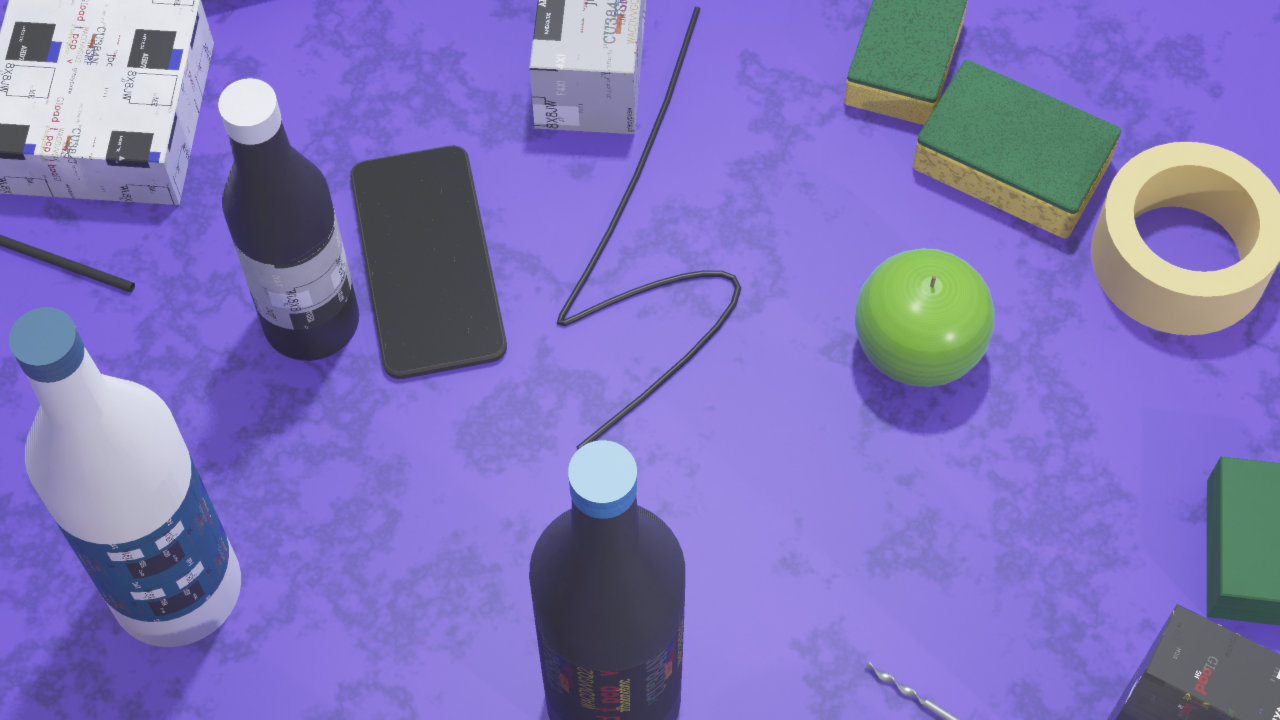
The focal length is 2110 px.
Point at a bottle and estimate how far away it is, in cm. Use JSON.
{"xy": [608, 598], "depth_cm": 98.3}
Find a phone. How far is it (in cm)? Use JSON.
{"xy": [427, 262], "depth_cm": 130.9}
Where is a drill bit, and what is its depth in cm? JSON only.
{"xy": [913, 694], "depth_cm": 118.0}
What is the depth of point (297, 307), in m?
1.228
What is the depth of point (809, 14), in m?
1.407
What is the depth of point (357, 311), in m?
1.293
